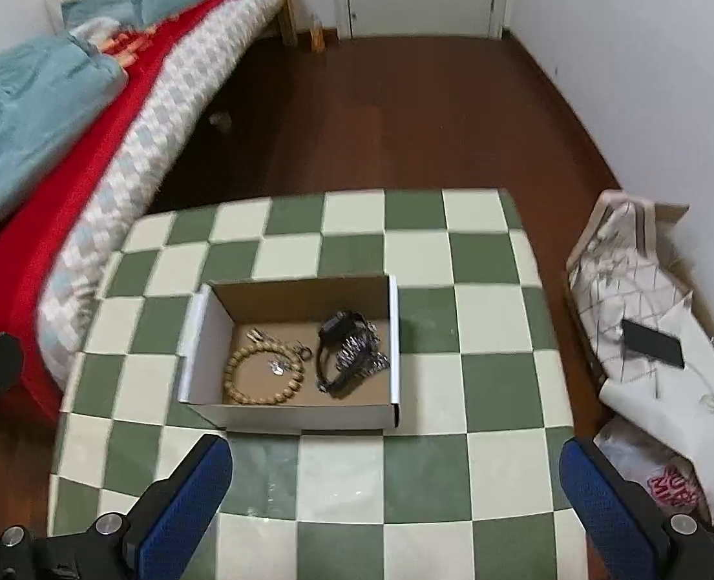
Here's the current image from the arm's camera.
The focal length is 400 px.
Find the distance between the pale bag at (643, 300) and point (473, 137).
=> around 0.882 metres
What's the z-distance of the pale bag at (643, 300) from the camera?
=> around 0.660 metres
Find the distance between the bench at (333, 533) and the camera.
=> around 0.294 metres
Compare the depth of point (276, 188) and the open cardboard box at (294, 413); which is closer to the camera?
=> the open cardboard box at (294, 413)
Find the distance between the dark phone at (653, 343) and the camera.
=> around 0.591 metres
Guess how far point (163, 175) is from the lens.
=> around 0.707 metres
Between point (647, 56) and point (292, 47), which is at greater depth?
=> point (292, 47)
